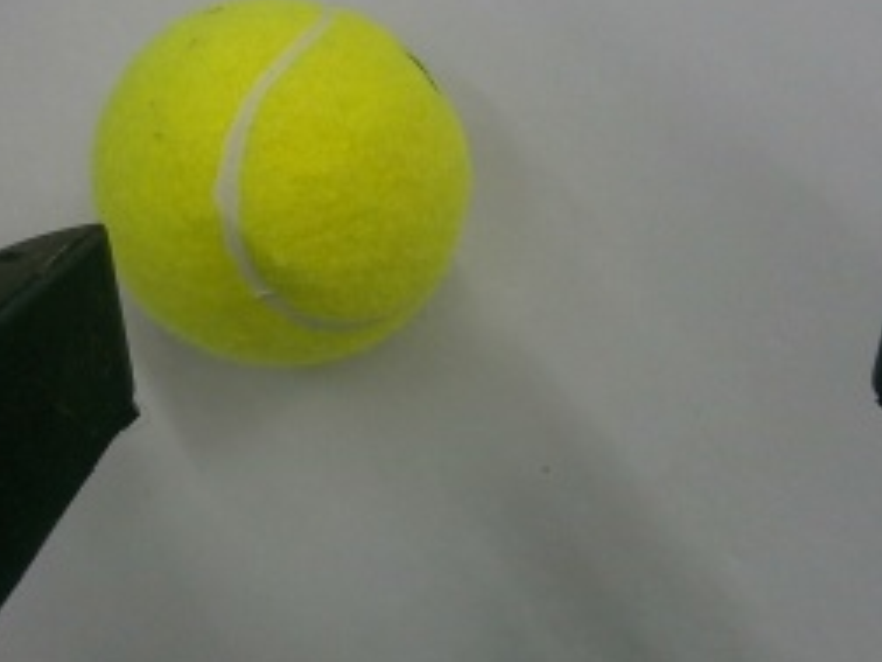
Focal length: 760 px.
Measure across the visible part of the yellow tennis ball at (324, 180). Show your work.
True span: about 6.1 cm
Edges: (96, 180), (470, 180)
Apparent span = 470 - 96 = 374 px
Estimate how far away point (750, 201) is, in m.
0.18
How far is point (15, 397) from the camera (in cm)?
6.8
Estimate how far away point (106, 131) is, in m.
0.12
